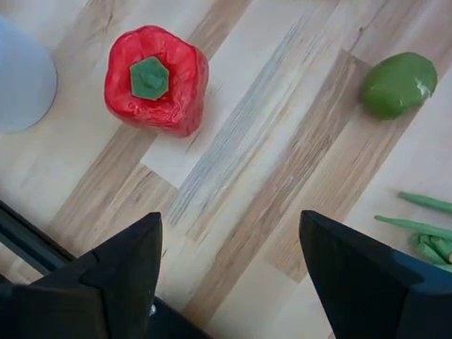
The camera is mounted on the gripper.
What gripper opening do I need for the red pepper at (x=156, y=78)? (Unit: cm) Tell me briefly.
Around 6.7cm, I'd say.
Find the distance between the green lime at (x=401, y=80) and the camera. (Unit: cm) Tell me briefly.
About 22.4cm.
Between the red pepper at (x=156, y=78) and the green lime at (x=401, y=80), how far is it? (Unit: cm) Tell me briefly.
Close to 17.9cm.
